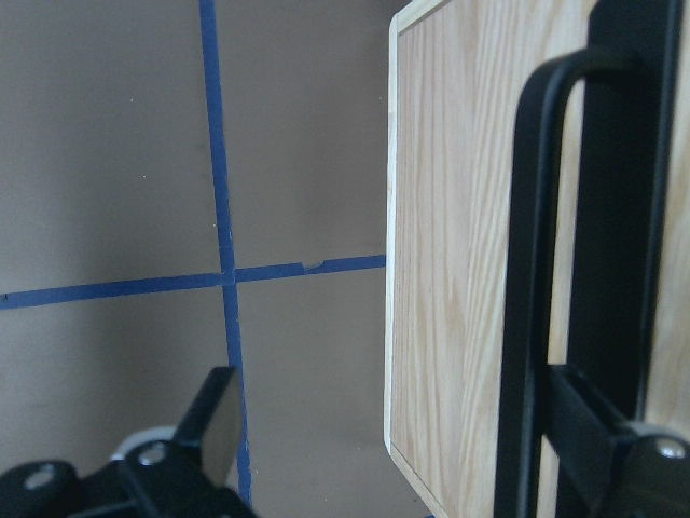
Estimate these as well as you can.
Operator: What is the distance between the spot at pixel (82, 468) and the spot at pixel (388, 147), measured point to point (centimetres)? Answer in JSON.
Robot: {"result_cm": 31.3}
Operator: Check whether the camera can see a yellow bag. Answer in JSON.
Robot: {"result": false}
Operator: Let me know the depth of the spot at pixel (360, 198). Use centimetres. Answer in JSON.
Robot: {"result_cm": 37.6}
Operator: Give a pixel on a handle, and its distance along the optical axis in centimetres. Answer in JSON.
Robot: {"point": [527, 270], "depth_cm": 13.8}
